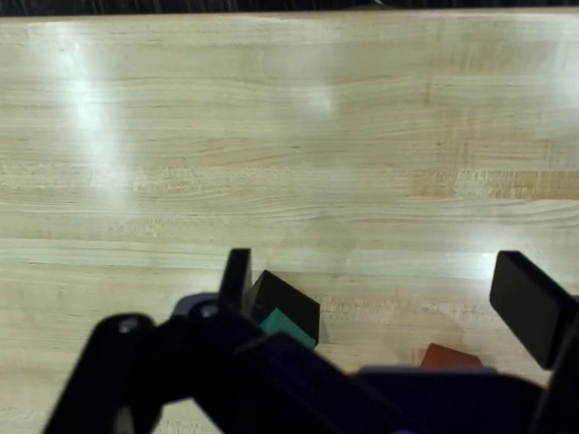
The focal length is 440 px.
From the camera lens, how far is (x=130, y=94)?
0.400 metres

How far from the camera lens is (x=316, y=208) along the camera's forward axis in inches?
16.18

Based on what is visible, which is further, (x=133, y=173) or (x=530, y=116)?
(x=133, y=173)

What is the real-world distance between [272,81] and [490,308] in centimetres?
29.3

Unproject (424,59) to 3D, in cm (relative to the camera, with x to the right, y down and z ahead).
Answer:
(11.1, -12.9, 36.2)

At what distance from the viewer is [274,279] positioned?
1.411 ft

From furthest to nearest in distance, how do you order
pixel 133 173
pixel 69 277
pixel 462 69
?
pixel 69 277 → pixel 133 173 → pixel 462 69

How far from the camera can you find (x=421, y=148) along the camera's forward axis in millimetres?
384

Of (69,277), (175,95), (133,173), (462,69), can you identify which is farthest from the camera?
(69,277)

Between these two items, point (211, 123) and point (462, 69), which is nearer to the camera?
point (462, 69)

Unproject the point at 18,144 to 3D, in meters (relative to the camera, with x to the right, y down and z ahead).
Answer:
(-0.260, -0.070, 0.427)

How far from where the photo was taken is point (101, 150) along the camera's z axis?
419 mm

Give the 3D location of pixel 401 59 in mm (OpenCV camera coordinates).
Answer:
(93, -130, 364)

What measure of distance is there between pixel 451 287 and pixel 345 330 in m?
0.111

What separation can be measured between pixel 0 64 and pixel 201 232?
237mm

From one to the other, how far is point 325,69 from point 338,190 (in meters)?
0.106

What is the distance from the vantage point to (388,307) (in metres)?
0.431

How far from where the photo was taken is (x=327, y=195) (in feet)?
1.333

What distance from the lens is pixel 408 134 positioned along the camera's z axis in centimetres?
38.2

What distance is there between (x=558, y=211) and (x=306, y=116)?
236 millimetres

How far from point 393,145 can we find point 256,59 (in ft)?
0.458

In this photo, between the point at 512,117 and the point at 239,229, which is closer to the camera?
the point at 512,117

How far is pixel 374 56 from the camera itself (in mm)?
366
